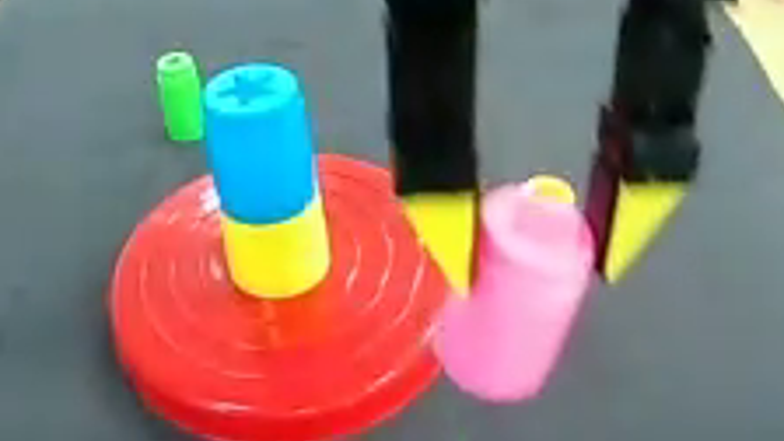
<question>Asked which side of the pink cylinder at (516,292) the green cylinder at (183,96) is on, which answer would be a lie, left or right?</question>
<answer>right</answer>
<question>In a mirrored, selfie-style preview of this shot, which way from the green cylinder at (183,96) is the pink cylinder at (516,292): right or left?</question>
<answer>left</answer>
<question>Reading the photo as a north-up map, which of the green cylinder at (183,96) or the pink cylinder at (516,292) would you reach first when walking in from its northern edge?</question>
<answer>the green cylinder</answer>
<question>Pulled directly away from the camera, would the pink cylinder at (516,292) lead the way ahead of the green cylinder at (183,96)?</question>
<answer>no</answer>
